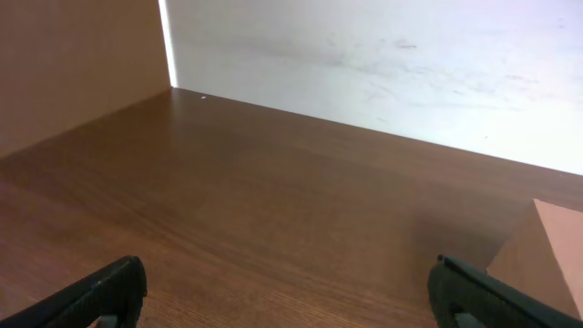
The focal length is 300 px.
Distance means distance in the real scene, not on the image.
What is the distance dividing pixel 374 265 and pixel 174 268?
0.683ft

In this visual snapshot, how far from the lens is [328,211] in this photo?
386 millimetres

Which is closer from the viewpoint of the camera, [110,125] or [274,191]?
[274,191]

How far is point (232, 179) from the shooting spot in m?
0.43

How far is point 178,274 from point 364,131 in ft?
1.47

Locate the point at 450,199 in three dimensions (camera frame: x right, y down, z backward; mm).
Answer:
(230, 50, -430)

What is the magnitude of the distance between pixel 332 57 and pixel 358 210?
329 millimetres

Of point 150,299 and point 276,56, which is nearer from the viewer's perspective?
point 150,299

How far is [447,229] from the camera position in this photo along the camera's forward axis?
37.4 cm

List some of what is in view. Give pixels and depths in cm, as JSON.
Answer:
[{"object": "brown side panel", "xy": [74, 63], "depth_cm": 49.6}]

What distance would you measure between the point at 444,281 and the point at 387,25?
20.94 inches

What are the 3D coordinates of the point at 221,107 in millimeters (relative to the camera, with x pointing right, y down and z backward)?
(-158, -126, -657)

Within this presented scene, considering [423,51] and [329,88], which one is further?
[329,88]

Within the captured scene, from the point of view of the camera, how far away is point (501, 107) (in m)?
0.52

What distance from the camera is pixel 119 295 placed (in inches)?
3.20

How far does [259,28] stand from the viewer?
1.992 ft

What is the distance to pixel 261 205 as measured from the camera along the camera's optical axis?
15.25 inches

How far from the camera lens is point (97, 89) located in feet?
1.79
